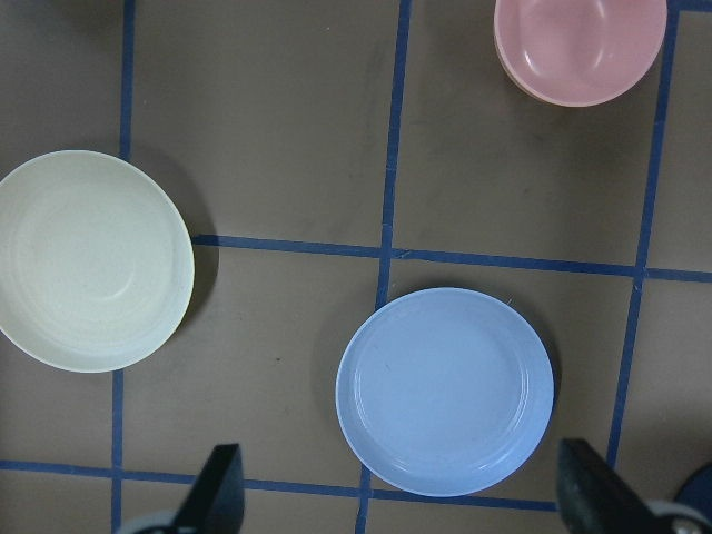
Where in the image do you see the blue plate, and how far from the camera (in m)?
(445, 392), 0.494 m

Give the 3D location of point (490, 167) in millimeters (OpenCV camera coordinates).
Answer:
(120, -91, 471)

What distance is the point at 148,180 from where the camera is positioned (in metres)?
0.446

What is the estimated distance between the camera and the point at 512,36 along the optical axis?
0.442 meters

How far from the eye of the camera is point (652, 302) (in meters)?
0.483

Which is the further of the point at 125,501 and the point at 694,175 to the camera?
the point at 125,501

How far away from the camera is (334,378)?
497 millimetres

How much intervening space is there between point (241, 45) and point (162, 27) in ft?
0.237

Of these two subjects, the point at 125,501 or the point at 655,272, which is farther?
the point at 125,501

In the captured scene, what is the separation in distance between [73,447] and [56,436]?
0.020 m

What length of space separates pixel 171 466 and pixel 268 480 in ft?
0.316

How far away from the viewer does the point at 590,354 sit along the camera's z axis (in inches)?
19.31

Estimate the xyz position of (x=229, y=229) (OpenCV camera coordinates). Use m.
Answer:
(-0.119, -0.035, 0.480)

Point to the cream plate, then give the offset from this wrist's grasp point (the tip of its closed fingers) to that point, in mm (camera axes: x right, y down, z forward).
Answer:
[92,259], offset (-257, -64, 317)

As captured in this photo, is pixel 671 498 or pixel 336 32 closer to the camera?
pixel 336 32

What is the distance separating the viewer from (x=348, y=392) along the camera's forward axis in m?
0.490

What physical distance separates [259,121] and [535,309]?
309 millimetres

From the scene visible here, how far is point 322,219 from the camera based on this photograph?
0.478m

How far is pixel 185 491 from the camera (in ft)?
1.681
